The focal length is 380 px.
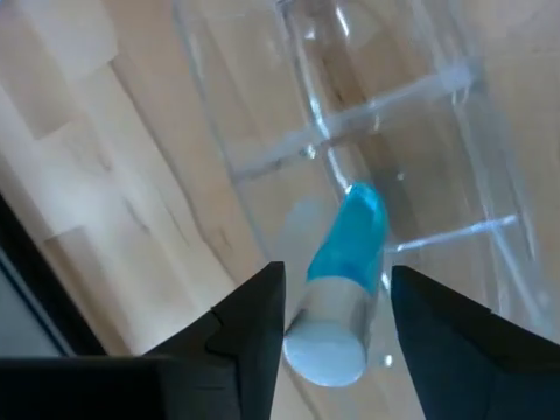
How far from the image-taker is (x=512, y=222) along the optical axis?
152 millimetres

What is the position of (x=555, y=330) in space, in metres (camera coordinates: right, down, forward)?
(0.125, 0.055, 0.162)

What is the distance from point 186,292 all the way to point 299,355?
0.516 ft

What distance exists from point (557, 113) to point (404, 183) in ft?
0.202

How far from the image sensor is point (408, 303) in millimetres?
88

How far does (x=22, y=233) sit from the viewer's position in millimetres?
258

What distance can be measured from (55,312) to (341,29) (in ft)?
0.830

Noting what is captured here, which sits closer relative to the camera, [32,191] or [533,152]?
[533,152]

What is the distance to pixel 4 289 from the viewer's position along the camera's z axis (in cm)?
26.4

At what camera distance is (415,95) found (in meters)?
0.149

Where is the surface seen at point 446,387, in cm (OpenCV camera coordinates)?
(3.3, 3.5, 7.2)

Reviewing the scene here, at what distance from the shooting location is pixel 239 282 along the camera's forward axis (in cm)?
21.4

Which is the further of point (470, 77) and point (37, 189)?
point (37, 189)

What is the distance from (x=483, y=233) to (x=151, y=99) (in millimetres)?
168

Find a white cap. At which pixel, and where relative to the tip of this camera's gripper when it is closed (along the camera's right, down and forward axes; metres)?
(328, 352), offset (-0.006, 0.012, -0.025)

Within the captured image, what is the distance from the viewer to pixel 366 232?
12.3cm

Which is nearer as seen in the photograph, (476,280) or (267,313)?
(267,313)

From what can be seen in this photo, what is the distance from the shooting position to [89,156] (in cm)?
21.8
